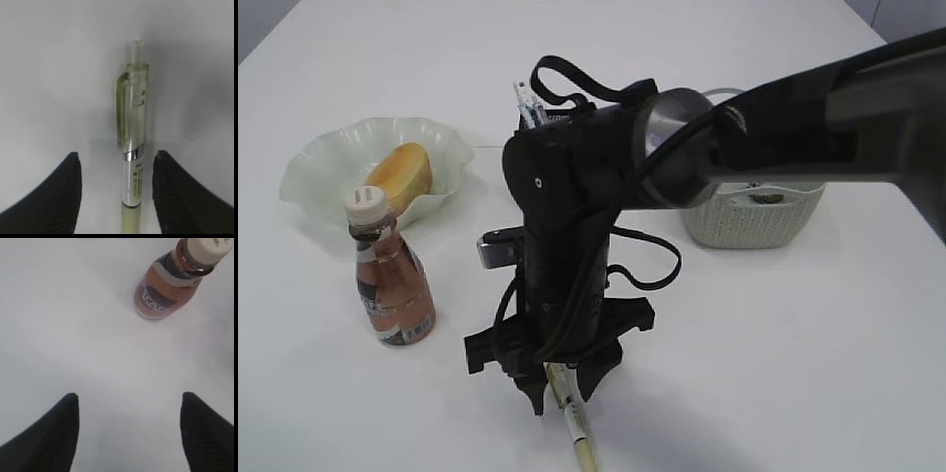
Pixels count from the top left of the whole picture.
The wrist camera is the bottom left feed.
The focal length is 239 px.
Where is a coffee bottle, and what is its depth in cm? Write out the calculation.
Pixel: (165, 292)
Edge pixels: (162, 256), (198, 286)
Span in the image = √((198 - 162)² + (286 - 256)²) = 47 px
Physical span ≈ 4.4 cm
Distance = focal length · physical span / span in the image = 239 · 4.4 / 47 = 22.4 cm
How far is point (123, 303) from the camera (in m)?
0.318
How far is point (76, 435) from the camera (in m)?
0.113
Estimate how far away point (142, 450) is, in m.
0.302
